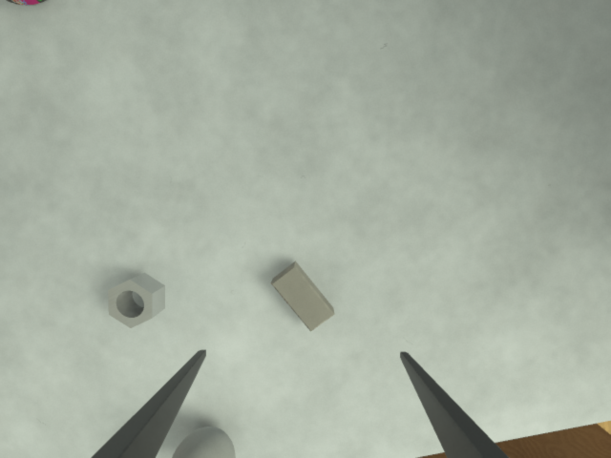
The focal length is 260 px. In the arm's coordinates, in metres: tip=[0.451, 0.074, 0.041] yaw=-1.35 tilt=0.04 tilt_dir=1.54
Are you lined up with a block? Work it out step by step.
Block: pixel (303, 296)
Where the gripper would land: (307, 291)
Gap right in the image ≈ -0.004 m
Gap up in the image ≈ -0.004 m
Image right, in the arm's axes = (cos(yaw), sin(yaw)) = (cos(-1.35), sin(-1.35)) = (0.219, -0.976)
Image up, in the arm's axes = (-sin(yaw), cos(yaw)) = (0.976, 0.219)
Move = gap right × image right + gap up × image up = -0.004 × (0.219, -0.976) + (-0.004) × (0.976, 0.219) = (-0.005, 0.003) m
Goal = tip + move = (0.451, 0.074) + (-0.005, 0.003) = (0.446, 0.077) m
Distance to move = √((-0.005)² + 0.003²) = 0.006 m
Lined up (within 0.02 m)? 0.006 < 0.02, so yes
